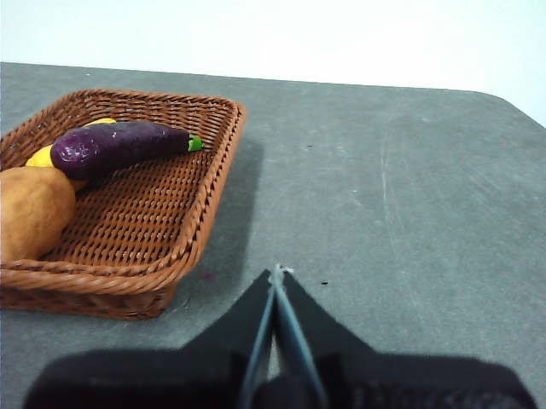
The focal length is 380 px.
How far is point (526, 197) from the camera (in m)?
0.401
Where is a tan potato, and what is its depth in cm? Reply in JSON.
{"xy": [38, 196], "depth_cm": 24.2}
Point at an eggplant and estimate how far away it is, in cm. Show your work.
Location: (91, 151)
Endpoints: (119, 122), (130, 165)
Span in the image = √((130 - 119)² + (165 - 122)²) = 44 px
Real span ≈ 3.5 cm
Depth = focal length · real span / span in the image = 380 · 3.5 / 44 = 30.2 cm
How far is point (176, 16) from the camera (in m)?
0.632
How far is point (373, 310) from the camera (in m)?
0.266
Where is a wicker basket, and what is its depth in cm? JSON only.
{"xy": [135, 236], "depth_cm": 28.9}
